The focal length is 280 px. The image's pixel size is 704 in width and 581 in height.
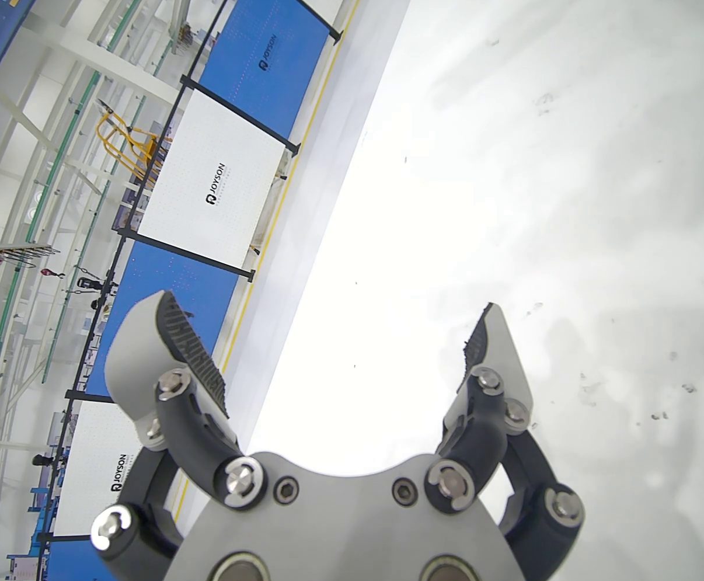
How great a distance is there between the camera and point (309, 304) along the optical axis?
461mm

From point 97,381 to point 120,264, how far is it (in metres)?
0.99

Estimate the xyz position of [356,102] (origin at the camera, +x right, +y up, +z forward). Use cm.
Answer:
(3.9, 144.8, 214.7)

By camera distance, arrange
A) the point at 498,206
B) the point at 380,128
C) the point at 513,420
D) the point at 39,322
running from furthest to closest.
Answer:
the point at 39,322 → the point at 380,128 → the point at 498,206 → the point at 513,420

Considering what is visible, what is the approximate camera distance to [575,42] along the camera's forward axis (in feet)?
0.78

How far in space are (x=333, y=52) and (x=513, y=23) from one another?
139.15 inches

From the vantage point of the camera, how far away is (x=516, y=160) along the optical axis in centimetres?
25.6

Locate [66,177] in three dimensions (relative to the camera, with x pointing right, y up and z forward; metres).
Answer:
(-4.856, 1.941, 4.353)

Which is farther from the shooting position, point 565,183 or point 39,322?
point 39,322

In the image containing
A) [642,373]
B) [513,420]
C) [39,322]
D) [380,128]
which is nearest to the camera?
[513,420]

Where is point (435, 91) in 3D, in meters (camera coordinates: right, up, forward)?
(0.112, 0.267, 0.374)

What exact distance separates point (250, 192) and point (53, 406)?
4815 mm

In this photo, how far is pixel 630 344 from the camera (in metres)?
0.16

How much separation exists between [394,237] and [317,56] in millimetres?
3524

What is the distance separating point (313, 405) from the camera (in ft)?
1.22

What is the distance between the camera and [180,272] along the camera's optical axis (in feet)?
8.10

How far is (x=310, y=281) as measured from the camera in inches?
18.94

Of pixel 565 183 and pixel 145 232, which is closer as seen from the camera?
pixel 565 183

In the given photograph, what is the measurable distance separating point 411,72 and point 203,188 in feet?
8.45

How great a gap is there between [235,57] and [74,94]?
4.33 m

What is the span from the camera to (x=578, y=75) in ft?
0.76

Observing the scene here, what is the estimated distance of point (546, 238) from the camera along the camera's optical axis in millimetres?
217

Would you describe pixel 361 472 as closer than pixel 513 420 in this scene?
No
